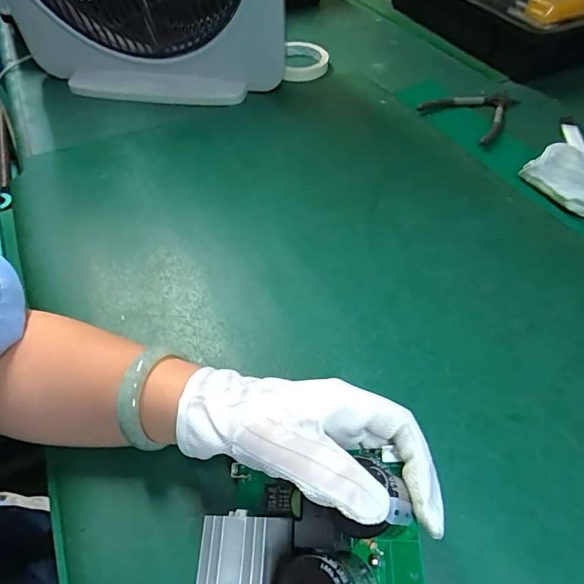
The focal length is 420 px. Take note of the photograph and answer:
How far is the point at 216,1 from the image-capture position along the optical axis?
20.40 inches

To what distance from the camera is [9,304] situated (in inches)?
11.13

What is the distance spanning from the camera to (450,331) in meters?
0.367

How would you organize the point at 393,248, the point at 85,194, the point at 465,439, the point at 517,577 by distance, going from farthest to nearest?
the point at 85,194
the point at 393,248
the point at 465,439
the point at 517,577

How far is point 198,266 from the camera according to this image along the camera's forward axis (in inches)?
16.53

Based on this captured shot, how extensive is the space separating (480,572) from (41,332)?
1.081 feet

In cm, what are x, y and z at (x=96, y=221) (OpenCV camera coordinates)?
(-21.4, -7.7, 45.6)

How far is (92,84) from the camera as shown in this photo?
0.595 metres

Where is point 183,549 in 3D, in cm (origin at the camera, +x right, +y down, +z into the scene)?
(-7.0, 16.5, 26.8)

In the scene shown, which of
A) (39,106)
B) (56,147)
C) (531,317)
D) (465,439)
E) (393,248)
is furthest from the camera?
(39,106)

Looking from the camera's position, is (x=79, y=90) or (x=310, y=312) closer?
(x=310, y=312)

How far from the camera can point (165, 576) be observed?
257mm

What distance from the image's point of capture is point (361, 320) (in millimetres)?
372

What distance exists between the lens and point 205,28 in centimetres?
55.6

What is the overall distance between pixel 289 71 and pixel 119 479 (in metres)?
0.584

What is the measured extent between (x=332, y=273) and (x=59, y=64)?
51.2 centimetres

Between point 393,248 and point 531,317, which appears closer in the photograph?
point 531,317

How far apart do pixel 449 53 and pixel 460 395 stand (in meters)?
0.616

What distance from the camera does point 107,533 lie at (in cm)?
27.1

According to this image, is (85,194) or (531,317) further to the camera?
(85,194)

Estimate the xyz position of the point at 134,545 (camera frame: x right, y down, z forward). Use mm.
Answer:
(-101, 162, 268)

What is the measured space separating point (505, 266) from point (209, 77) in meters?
0.468

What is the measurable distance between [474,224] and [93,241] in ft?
1.315
